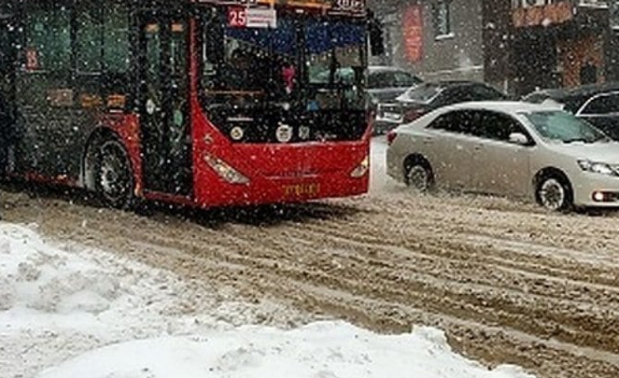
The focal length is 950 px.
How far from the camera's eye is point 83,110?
483 inches

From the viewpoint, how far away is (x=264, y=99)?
1099 centimetres

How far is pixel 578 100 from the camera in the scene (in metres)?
17.0

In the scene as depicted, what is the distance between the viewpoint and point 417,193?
1429 centimetres

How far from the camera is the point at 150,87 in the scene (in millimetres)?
11291

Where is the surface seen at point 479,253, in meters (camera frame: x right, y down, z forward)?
(1.69, 0.64, 9.47)

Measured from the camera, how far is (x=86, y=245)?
9.60 metres

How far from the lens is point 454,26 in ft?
112

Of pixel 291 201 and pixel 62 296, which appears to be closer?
pixel 62 296

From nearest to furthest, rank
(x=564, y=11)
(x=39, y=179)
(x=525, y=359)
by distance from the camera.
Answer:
(x=525, y=359), (x=39, y=179), (x=564, y=11)

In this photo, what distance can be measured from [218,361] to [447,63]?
3130 centimetres

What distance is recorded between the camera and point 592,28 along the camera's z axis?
1199 inches

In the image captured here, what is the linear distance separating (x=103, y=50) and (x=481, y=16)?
23.1 m

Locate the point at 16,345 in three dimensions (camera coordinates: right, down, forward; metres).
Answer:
(-1.82, 0.97, 5.84)

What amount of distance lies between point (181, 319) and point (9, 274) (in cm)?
139

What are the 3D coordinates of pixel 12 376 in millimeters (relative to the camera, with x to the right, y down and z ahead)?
(-1664, 1052, 5284)

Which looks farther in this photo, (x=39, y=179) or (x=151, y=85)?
(x=39, y=179)

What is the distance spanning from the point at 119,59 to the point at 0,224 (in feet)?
12.9

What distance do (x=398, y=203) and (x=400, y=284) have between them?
520cm

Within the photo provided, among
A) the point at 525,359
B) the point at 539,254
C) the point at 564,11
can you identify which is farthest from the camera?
the point at 564,11

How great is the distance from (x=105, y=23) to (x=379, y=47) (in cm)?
347

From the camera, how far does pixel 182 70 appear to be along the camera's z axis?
1082 cm

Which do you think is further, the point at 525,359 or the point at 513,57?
the point at 513,57
